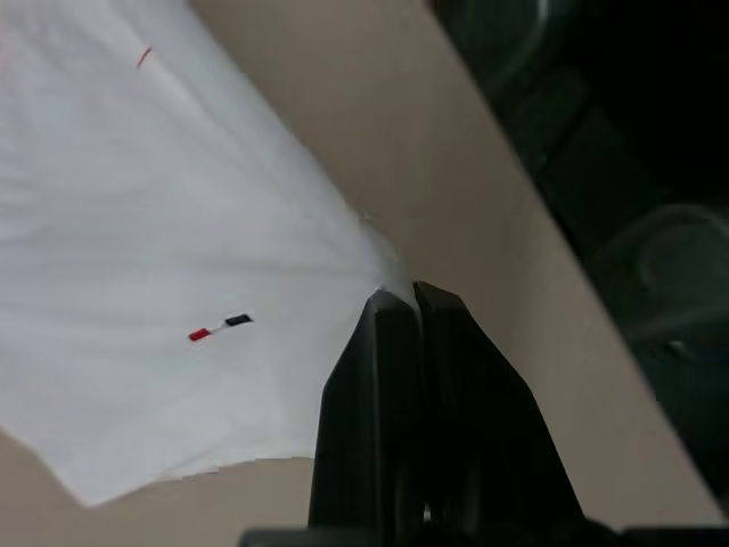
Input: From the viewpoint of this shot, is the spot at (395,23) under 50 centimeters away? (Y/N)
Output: Y
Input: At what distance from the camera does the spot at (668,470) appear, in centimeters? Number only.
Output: 17.8
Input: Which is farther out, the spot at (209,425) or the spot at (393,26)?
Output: spot at (393,26)
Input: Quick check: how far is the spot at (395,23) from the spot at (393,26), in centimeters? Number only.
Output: 0.2
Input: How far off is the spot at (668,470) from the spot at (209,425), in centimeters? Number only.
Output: 19.0
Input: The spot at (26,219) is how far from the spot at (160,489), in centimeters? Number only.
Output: 14.8
